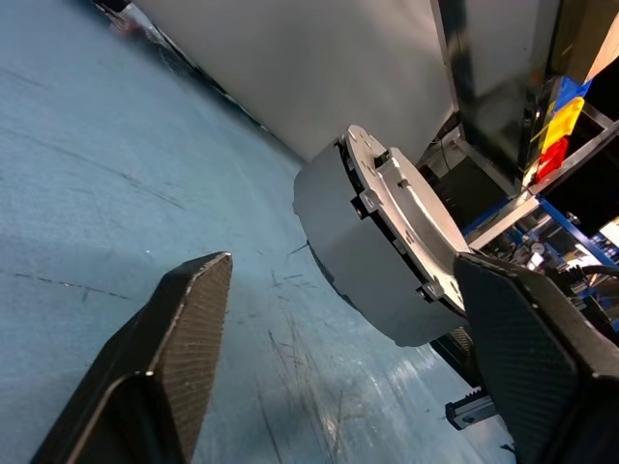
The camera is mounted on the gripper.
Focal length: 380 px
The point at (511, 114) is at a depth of 78.0 centimeters.
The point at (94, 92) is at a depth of 26.2 centimeters.
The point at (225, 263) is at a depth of 10.8 centimeters.
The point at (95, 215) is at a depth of 17.4 centimeters.
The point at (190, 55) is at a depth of 57.5 centimeters.
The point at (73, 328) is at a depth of 12.6 centimeters.
